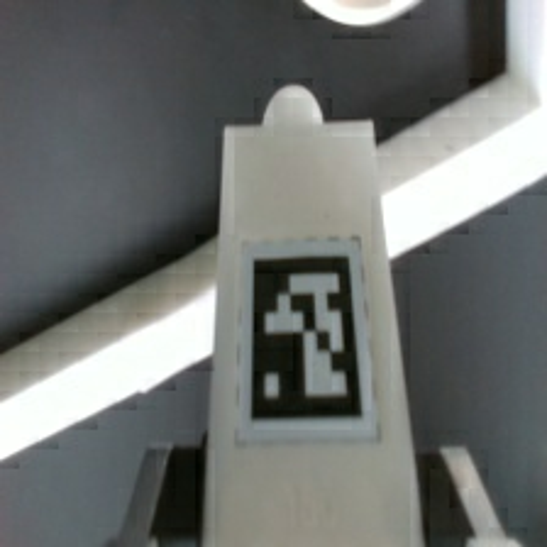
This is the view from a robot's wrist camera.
The range from the camera to the rail seen at [452, 216] is 18.1 centimetres.
Measured point to point, the spot at [496, 57] and the rail seen at [452, 216] are 5.3 centimetres apart.
Comparing the spot at [416, 433] with the spot at [496, 57], the nearer to the camera is the spot at [496, 57].
The direct distance between the spot at [72, 396] and the spot at [428, 391] works out to 21.4 centimetres.
